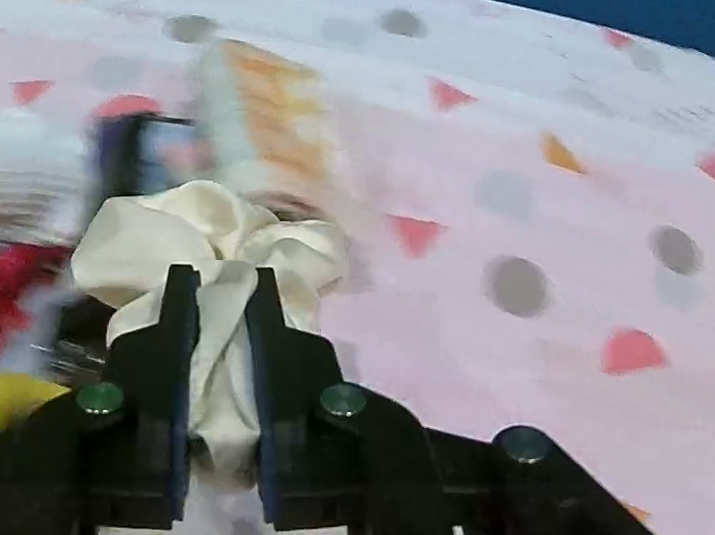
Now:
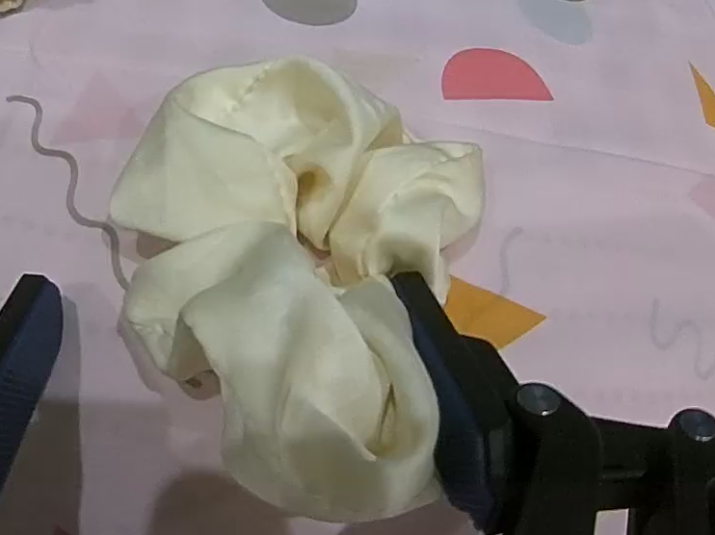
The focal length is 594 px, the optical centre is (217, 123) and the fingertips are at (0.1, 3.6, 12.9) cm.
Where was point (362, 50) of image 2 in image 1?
[554, 338]
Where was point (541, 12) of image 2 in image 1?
[664, 285]
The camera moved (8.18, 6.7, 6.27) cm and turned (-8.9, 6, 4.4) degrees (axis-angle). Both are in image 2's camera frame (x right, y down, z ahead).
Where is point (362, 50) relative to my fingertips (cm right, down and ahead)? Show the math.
In image 1: (554, 338)
Lens distortion: too large to triangulate
Depth by eye ≈ 17.1 cm
Right of the camera = (x - centre x) · depth / focal length = (362 - 217) · 17.1 / 594 = 4.2 cm
Down from the camera = (y - centre y) · depth / focal length = (50 - 123) · 17.1 / 594 = -2.1 cm
From the fingertips = (right, down, depth) - fingertips = (4.2, -2.1, 17.1) - (0.1, 3.6, 12.9) = (4.1, -5.7, 4.2) cm
Would the fingertips close on that exact spot? no
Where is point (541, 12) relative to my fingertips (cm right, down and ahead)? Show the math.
In image 1: (664, 285)
Lens distortion: too large to triangulate
Depth by eye ≈ 18.6 cm
Right of the camera ≈ 11.5 cm
Down from the camera ≈ -4.0 cm
From the fingertips = (right, down, depth) - fingertips = (11.5, -4.0, 18.6) - (0.1, 3.6, 12.9) = (11.4, -7.6, 5.7) cm
Would the fingertips close on that exact spot? no
